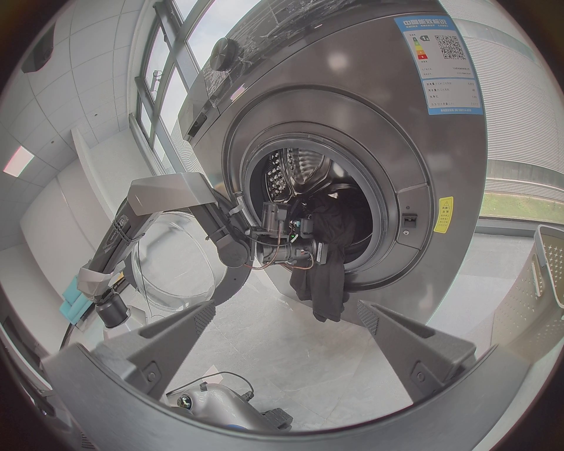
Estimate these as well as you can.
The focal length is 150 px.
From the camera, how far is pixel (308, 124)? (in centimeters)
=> Approx. 18.5 centimeters.
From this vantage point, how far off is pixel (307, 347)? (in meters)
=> Approx. 0.463 meters.
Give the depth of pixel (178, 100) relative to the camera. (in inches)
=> Approx. 47.8 inches.
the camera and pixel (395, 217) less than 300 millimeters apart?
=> Yes.
